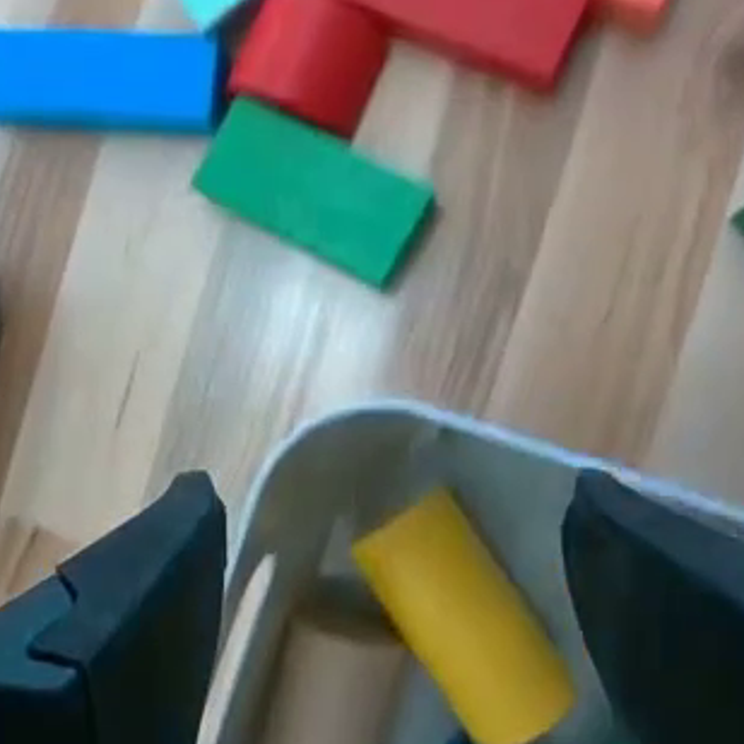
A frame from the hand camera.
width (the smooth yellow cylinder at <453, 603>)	2.8 centimetres.
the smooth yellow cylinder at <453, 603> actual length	6.0 centimetres.
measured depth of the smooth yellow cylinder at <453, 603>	18.4 centimetres.
